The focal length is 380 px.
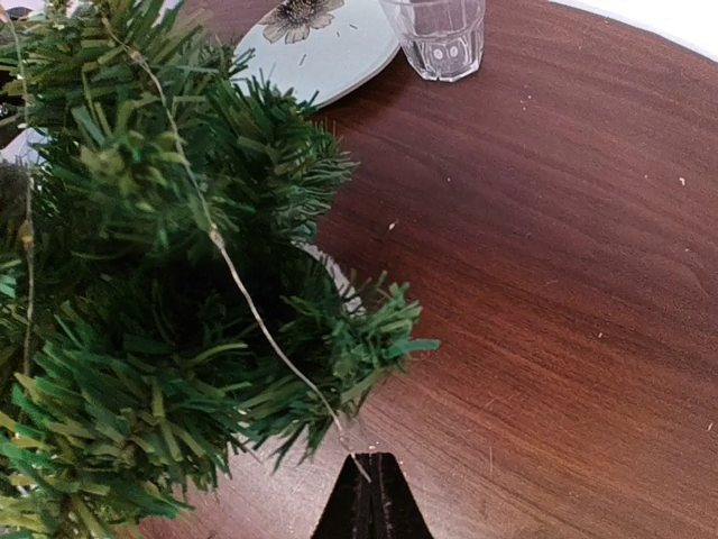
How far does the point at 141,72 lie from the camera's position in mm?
101

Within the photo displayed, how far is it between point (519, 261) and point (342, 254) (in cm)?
12.3

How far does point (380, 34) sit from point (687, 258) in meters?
0.315

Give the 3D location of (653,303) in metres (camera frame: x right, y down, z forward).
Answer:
(0.186, 0.023, 0.196)

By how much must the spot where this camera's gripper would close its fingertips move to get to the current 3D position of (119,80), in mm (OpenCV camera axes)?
(-82, -115, 4)

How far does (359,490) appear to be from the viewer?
0.072 m

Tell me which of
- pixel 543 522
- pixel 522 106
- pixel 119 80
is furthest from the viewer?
pixel 522 106

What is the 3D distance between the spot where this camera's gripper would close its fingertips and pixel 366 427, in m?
0.150

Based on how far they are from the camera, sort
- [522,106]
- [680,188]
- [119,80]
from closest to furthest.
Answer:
1. [119,80]
2. [680,188]
3. [522,106]

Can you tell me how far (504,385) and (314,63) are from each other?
0.323 metres

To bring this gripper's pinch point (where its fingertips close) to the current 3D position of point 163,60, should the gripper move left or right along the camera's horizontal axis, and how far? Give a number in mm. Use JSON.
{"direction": "left", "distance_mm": 71}

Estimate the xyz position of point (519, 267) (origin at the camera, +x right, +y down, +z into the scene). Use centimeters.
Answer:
(10.0, 0.0, 23.2)

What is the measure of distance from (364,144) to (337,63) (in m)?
0.098

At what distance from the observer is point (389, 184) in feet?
0.911

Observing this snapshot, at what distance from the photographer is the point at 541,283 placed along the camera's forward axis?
8.84 inches

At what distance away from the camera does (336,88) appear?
304 millimetres

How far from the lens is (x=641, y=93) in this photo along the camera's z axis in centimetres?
23.3

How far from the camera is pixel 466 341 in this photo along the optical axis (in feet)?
0.755

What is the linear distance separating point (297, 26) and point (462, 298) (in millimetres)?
340

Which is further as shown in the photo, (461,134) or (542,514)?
(461,134)

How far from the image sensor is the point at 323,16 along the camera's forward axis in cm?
35.3

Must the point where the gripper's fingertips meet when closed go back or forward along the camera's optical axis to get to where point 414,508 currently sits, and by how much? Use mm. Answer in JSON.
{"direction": "back", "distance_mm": 26}

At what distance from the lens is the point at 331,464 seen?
233 mm

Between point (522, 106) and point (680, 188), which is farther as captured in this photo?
point (522, 106)

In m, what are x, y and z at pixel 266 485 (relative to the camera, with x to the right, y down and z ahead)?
(-0.072, 0.159, 0.241)

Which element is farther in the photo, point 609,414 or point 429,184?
point 429,184

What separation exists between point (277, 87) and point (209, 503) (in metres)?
0.378
